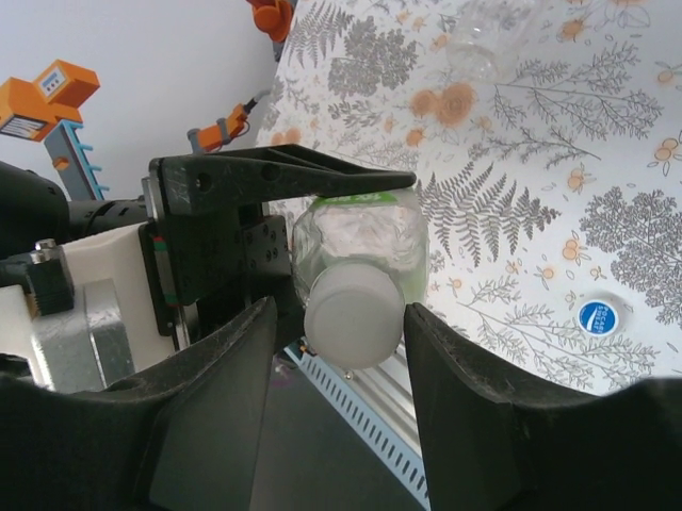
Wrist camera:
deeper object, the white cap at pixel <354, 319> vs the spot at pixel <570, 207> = the spot at pixel <570, 207>
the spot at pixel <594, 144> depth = 13.4 in
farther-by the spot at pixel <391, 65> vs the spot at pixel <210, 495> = 16.9 in
